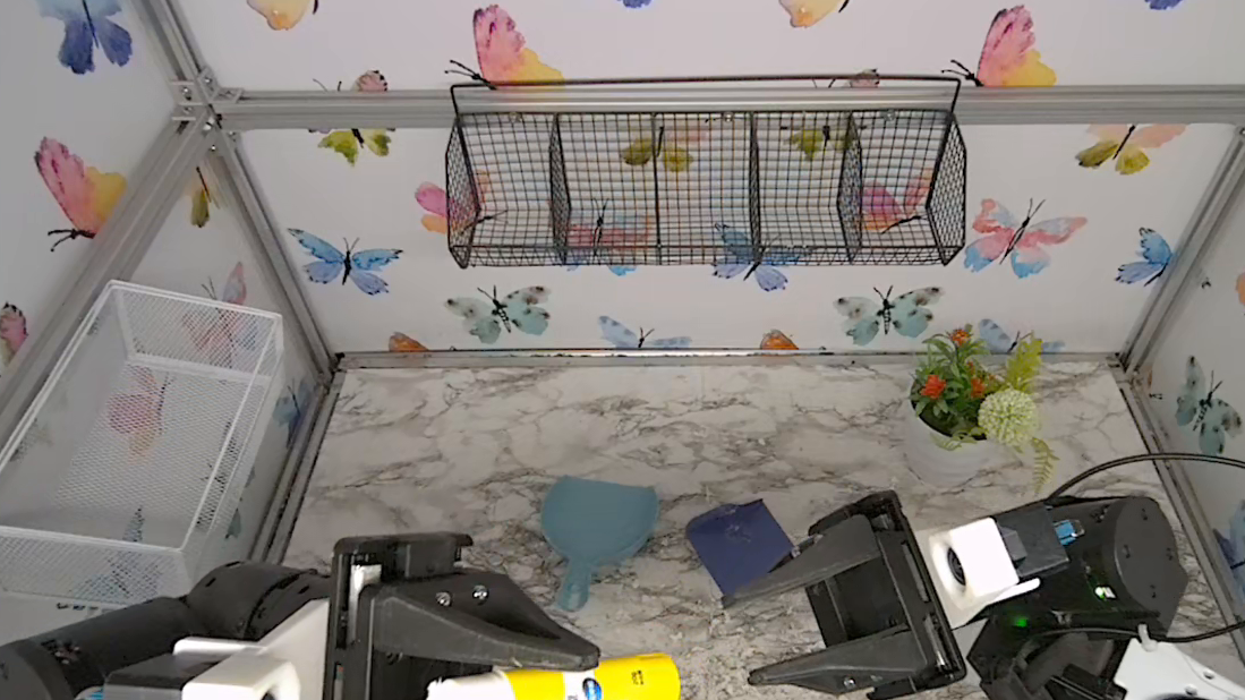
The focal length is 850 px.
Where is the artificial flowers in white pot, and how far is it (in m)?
(962, 393), 0.991 m
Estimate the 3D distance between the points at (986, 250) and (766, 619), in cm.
57.6
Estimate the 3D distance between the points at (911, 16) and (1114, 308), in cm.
53.1
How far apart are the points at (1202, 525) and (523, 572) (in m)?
0.876
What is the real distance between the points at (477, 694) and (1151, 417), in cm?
116.5
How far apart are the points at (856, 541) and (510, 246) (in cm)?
69.9
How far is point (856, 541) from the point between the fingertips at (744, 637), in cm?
7.3
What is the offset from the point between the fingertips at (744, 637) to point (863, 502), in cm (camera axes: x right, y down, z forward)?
6.5, -6.1, 4.5
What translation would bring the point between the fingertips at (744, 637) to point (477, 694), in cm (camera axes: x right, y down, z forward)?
-11.5, 1.4, -4.5
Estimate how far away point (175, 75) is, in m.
0.905
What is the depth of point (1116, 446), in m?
1.146
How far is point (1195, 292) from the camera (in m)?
1.133
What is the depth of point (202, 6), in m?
0.890
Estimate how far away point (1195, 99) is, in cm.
94.2
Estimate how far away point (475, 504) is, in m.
1.079
